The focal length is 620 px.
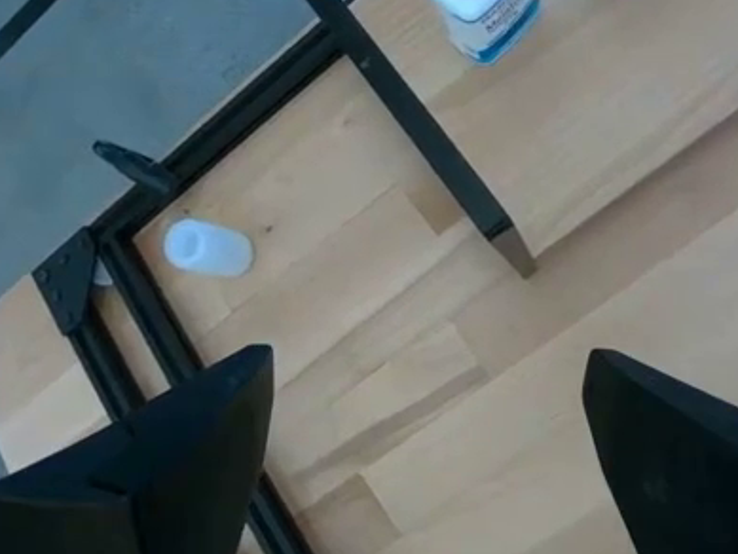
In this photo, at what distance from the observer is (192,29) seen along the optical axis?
152.3cm

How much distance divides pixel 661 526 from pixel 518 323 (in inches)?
12.04

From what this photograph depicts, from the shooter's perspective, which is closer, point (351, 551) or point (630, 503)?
point (630, 503)

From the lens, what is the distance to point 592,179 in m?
0.330

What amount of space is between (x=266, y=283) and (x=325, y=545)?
0.183m

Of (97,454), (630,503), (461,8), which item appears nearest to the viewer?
(97,454)

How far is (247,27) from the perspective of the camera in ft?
4.825

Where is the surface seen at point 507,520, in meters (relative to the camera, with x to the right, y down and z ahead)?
(0.085, 0.149, 0.374)

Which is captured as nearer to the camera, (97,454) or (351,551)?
(97,454)

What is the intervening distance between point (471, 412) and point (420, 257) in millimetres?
105

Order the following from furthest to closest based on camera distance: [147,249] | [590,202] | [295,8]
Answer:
[295,8] > [147,249] > [590,202]

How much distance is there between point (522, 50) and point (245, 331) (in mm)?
261

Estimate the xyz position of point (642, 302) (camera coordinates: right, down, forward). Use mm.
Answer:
(161, 15, 361)

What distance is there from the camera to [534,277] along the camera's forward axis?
38.2cm

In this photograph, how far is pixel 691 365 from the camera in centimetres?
34.9

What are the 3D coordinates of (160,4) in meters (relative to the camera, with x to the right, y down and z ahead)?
(-0.535, -0.698, 1.565)

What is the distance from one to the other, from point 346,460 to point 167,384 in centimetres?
14.6

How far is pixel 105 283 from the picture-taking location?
460mm

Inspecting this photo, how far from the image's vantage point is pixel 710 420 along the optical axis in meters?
0.074

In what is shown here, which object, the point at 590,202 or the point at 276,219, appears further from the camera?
the point at 276,219

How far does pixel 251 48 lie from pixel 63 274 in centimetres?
113.4

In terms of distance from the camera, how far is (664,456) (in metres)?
0.079

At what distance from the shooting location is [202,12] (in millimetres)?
1518
